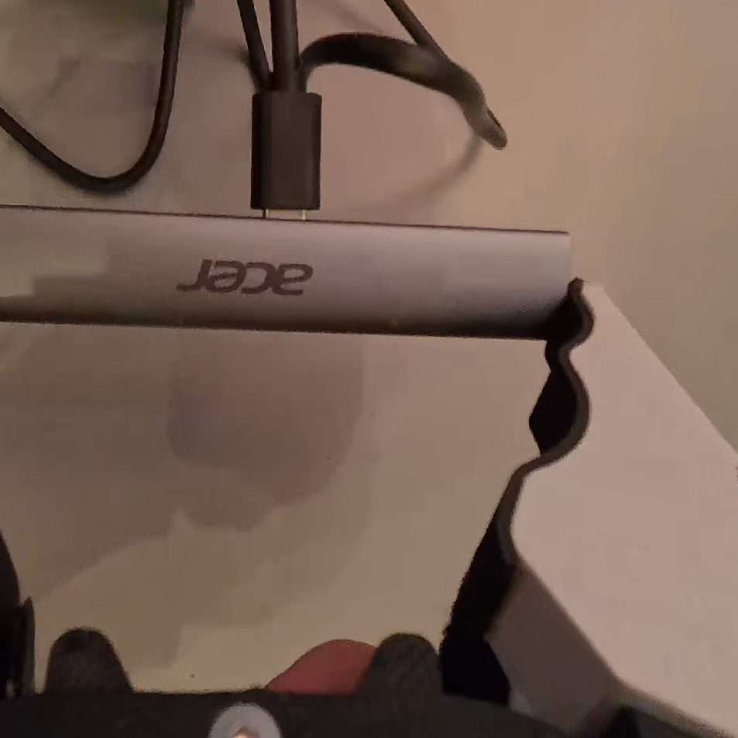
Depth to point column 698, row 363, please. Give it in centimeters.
about 24 cm

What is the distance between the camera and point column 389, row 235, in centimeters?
about 12 cm

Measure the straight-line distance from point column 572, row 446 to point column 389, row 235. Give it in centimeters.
about 5 cm

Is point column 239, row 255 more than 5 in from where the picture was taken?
no

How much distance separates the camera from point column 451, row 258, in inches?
about 5 in

